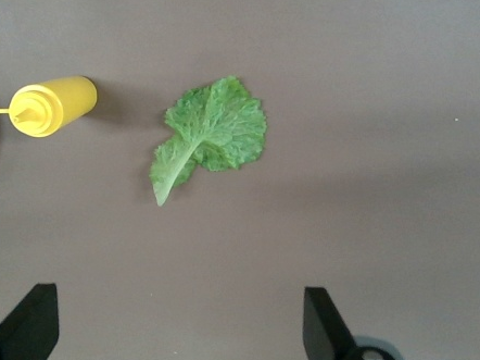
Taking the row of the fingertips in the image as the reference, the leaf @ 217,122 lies above it.
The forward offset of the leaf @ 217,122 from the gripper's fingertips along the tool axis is 34.9 centimetres.
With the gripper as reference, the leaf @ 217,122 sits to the right.
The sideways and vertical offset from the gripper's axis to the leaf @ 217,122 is 2.1 centimetres right and 4.5 centimetres up.
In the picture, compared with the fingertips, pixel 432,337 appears lower.
